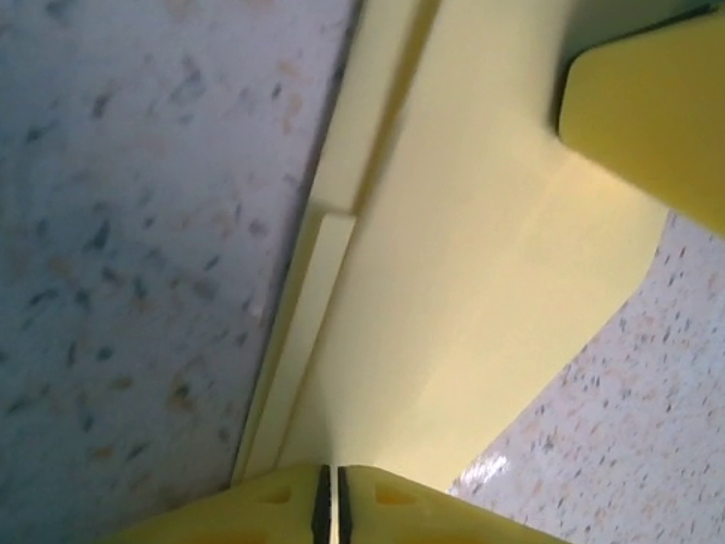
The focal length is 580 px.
### Okay, how far behind the spot at column 329, row 2 does the spot at column 662, row 529 sit (metres)? Round it. Just the number.
0.12

